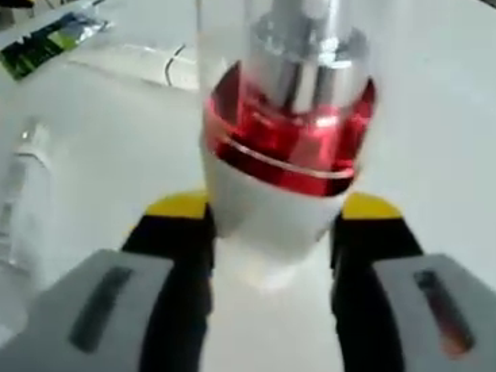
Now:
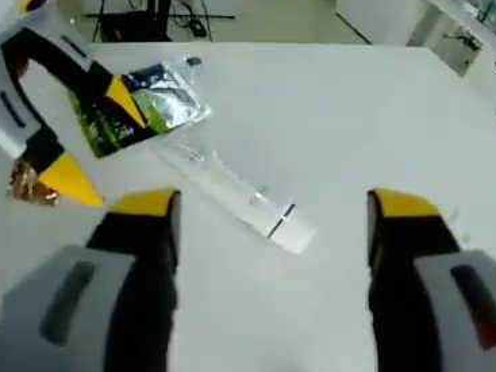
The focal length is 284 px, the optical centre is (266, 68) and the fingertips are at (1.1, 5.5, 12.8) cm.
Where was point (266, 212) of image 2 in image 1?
[156, 59]
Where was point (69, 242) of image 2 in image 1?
out of view
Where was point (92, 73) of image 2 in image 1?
out of view
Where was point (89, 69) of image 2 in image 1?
out of view
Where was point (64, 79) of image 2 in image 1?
out of view
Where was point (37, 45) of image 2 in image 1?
out of view
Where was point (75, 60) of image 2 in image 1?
out of view
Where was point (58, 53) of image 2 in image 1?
out of view
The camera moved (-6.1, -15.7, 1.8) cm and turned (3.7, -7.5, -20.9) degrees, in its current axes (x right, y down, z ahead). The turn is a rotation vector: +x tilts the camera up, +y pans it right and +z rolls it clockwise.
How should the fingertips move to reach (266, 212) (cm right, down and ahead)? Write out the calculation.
Match in image 1: (156, 59)
Lens distortion: too large to triangulate
Depth by eye ≈ 27.0 cm
Right of the camera ≈ 0.0 cm
Down from the camera ≈ 15.1 cm
Offset = (right, down, depth) - fingertips = (0.0, 15.1, 27.0) - (1.1, 5.5, 12.8) = (-1.1, 9.6, 14.2) cm
Between the fingers? no
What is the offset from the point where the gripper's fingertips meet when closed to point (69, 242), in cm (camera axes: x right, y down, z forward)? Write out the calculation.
Match in image 1: out of view, so can't triangulate
Depth by eye ≈ 16.9 cm
Right of the camera ≈ -17.5 cm
Down from the camera ≈ 15.4 cm
Offset = (right, down, depth) - fingertips = (-17.5, 15.4, 16.9) - (1.1, 5.5, 12.8) = (-18.6, 9.9, 4.1) cm
Between the fingers? no
